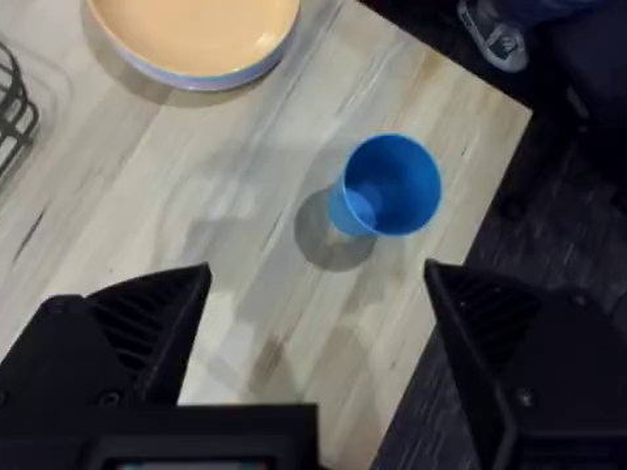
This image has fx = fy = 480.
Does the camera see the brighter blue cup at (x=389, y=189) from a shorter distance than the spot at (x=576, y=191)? yes
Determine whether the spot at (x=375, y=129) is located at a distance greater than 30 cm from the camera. yes
